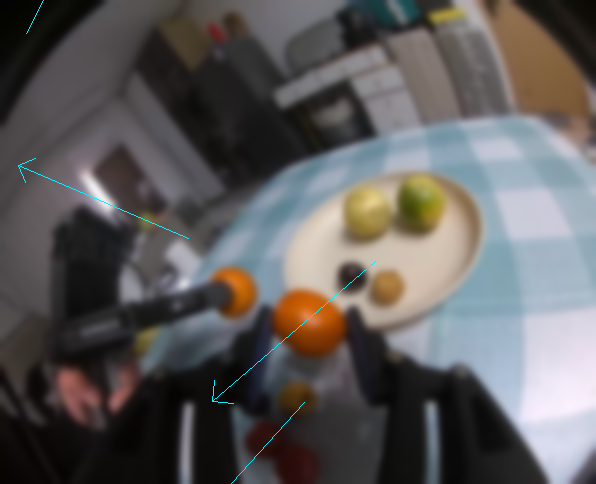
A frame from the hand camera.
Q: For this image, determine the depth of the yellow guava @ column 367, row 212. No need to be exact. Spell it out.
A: twenty-one centimetres
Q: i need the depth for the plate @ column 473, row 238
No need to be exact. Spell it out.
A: fifteen centimetres
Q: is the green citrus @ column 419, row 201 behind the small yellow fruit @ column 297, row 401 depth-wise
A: yes
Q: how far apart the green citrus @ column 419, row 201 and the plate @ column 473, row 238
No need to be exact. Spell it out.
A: six centimetres
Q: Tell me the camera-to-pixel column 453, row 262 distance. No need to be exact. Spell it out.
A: sixteen centimetres
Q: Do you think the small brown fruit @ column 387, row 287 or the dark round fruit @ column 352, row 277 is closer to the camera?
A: the small brown fruit
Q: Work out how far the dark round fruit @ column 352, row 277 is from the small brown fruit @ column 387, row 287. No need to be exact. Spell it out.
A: four centimetres
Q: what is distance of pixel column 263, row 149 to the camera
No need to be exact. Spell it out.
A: one hundred ninety-nine centimetres
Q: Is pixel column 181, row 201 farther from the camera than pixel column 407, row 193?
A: yes
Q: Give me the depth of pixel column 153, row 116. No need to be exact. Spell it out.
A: two hundred twelve centimetres
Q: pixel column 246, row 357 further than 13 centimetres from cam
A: no
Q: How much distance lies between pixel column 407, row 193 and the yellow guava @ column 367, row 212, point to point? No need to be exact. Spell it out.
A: four centimetres
